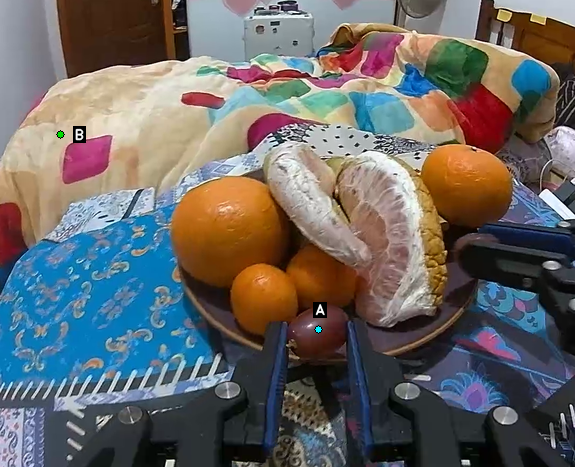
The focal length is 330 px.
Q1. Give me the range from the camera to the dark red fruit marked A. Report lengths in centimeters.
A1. 12.0 centimeters.

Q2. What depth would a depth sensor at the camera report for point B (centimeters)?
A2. It's 45.7 centimeters away.

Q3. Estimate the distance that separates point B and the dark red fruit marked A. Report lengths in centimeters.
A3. Roughly 58.2 centimeters in a straight line.

